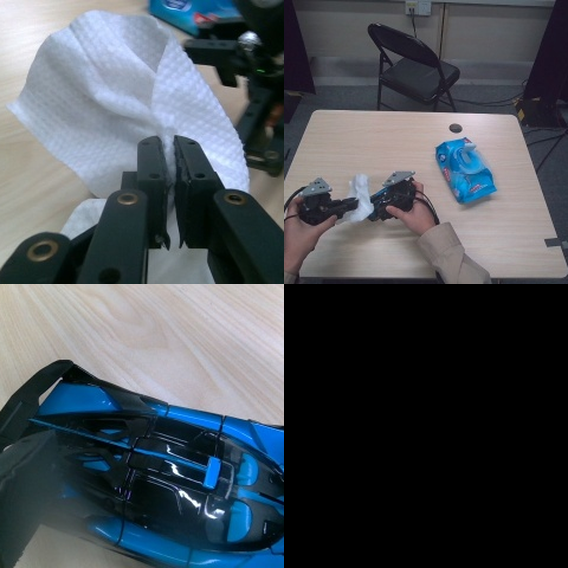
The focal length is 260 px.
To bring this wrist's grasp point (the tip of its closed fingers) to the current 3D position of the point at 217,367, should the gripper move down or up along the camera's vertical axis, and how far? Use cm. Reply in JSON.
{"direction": "up", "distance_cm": 4.2}

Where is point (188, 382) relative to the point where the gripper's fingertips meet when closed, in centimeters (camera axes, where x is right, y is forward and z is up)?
(1.3, 3.9, 3.2)

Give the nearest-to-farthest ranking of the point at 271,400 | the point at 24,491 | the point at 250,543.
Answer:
the point at 24,491 < the point at 250,543 < the point at 271,400

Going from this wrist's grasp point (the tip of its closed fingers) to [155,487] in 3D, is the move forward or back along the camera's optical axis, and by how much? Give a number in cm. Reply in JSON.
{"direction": "back", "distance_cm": 2.6}

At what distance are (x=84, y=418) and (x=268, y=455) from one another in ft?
0.250

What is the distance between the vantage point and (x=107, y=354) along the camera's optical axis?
0.170 meters

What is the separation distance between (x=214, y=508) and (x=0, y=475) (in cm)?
6.3

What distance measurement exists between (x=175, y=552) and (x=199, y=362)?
0.112 metres

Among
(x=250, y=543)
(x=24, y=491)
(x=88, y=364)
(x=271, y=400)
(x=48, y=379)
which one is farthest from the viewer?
(x=88, y=364)

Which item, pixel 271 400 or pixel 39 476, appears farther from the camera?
pixel 271 400

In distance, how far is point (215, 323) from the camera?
176mm

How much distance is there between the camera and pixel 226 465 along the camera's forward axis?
3.51 inches

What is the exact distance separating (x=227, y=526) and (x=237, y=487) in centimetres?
1.5

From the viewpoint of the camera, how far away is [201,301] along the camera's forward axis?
0.625 ft

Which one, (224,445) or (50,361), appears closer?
(224,445)

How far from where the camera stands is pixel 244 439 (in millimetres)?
102

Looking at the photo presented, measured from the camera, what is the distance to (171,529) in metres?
0.085

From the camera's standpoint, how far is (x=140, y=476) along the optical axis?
0.288 ft

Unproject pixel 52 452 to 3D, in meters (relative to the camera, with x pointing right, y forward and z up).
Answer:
(-0.026, 0.077, -0.008)

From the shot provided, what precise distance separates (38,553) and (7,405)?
0.064 metres

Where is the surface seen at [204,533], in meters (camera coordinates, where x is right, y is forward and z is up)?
(0.020, 0.083, -0.035)

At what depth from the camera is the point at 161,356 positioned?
16.4cm

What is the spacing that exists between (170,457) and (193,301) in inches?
5.90

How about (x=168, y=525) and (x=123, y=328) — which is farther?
(x=123, y=328)

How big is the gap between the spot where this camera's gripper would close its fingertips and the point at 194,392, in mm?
46

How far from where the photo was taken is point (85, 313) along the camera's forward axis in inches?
7.71

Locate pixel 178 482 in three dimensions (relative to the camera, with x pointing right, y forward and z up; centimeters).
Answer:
(1.2, 8.5, -1.9)
